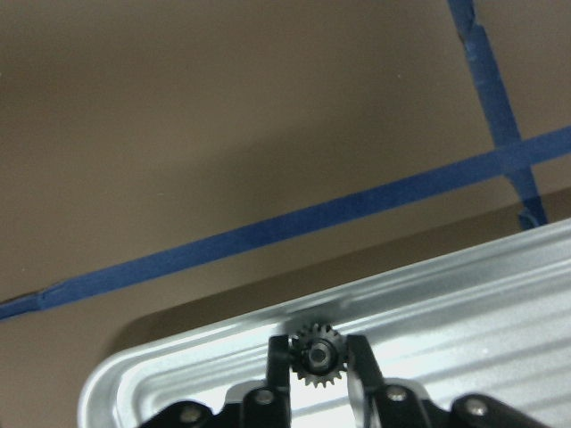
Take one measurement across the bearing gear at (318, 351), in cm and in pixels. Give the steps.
Actual span ≈ 2.0 cm
Opposite edges: (318, 324), (318, 384)
Span in the image = 384 - 324 = 60 px
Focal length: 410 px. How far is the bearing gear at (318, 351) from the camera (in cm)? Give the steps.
Distance = focal length × actual span / span in the image = 410 × 2.0 / 60 = 13.7 cm
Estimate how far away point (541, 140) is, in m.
0.16
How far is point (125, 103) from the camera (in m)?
0.18
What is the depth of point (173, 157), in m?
0.17
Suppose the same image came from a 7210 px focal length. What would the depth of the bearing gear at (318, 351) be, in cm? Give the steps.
Distance = focal length × actual span / span in the image = 7210 × 2.0 / 60 = 240.3 cm
